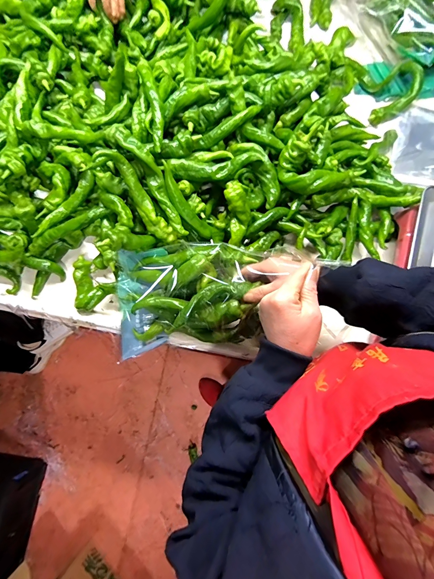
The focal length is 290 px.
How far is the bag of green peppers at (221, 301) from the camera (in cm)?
52.2
